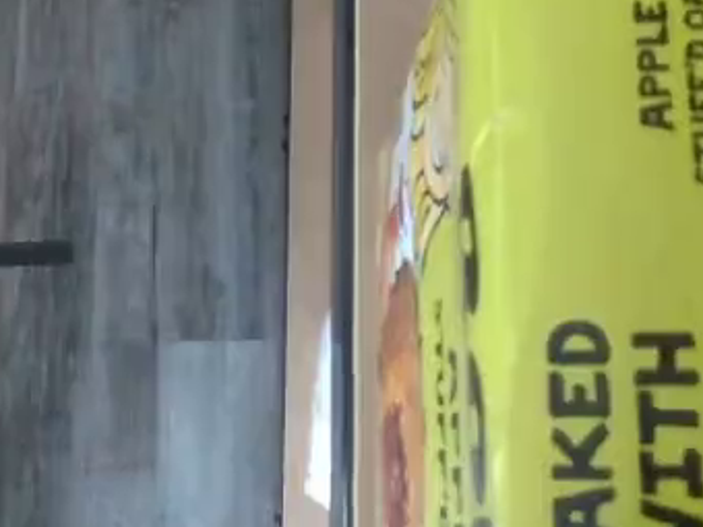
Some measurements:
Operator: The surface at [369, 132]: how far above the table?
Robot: 0.000 meters
